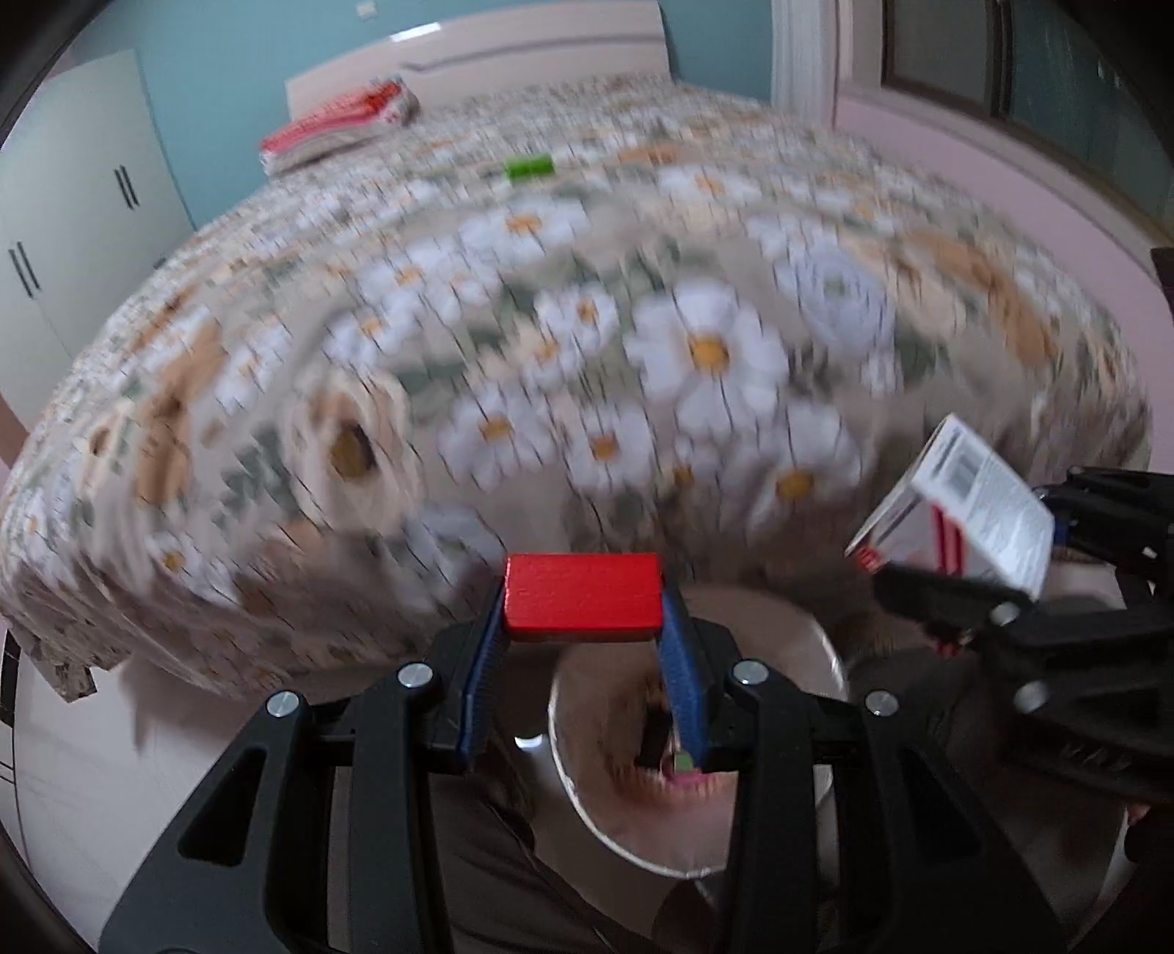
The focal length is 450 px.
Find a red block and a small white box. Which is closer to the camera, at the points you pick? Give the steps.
Red block: pixel (580, 597), depth ≈ 10.6 cm
Small white box: pixel (960, 514), depth ≈ 7.9 cm
Compare the depths: 7.9 < 10.6
Closer to the camera: small white box
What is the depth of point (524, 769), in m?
0.528
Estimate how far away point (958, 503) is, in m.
0.081
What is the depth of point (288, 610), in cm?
22.2
